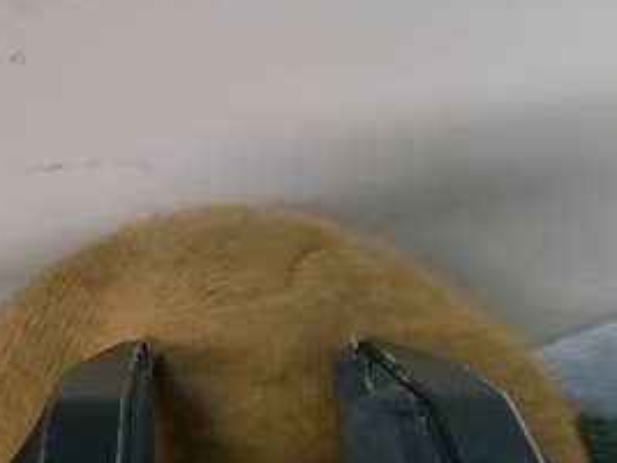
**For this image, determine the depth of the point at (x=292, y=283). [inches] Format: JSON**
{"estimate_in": 4.1}

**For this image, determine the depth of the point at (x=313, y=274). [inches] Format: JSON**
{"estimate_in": 4.2}

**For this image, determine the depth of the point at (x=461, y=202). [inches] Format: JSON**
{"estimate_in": 6.1}

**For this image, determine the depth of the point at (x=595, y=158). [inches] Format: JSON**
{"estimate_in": 6.4}

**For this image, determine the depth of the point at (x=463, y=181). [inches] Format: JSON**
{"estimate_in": 6.1}

